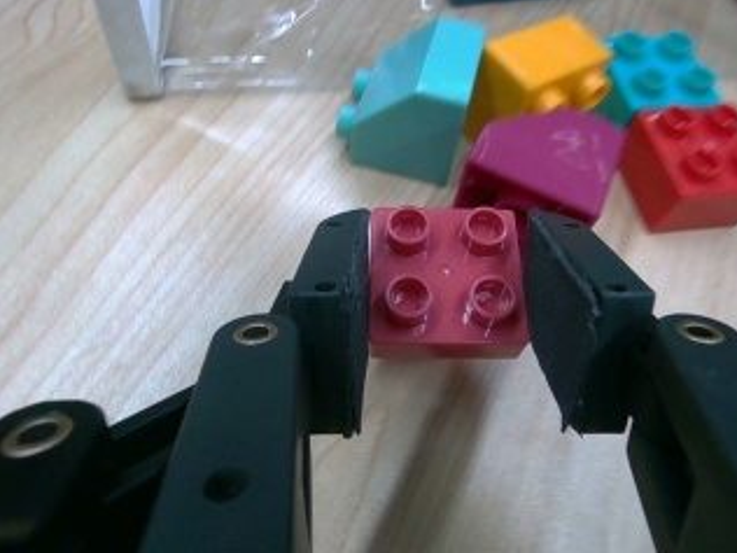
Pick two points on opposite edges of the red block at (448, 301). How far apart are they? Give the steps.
Real size ≈ 3.2 cm
Opposite edges: (448, 208), (448, 355)
Apparent size = 355 − 208 = 147 px
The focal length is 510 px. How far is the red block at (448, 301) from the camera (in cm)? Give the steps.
Depth = focal length × real size / apparent size = 510 × 3.2 / 147 = 11.1 cm
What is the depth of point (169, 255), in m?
0.127
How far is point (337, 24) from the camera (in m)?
0.178
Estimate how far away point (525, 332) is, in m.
0.100
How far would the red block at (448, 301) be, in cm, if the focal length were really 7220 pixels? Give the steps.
Depth = focal length × real size / apparent size = 7220 × 3.2 / 147 = 157.2 cm
